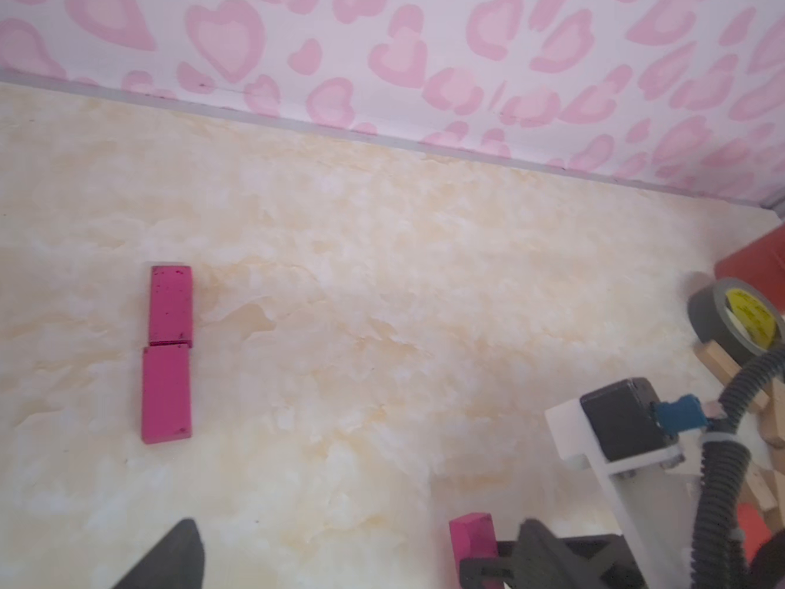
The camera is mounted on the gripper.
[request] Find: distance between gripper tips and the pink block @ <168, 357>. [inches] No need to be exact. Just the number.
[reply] 9
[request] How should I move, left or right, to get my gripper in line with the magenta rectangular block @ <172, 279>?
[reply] left
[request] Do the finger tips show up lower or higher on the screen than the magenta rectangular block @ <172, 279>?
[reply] lower
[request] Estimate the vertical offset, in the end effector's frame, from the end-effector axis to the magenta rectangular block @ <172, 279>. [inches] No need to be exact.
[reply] down: 1
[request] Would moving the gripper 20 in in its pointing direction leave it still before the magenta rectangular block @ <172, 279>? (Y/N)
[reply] N
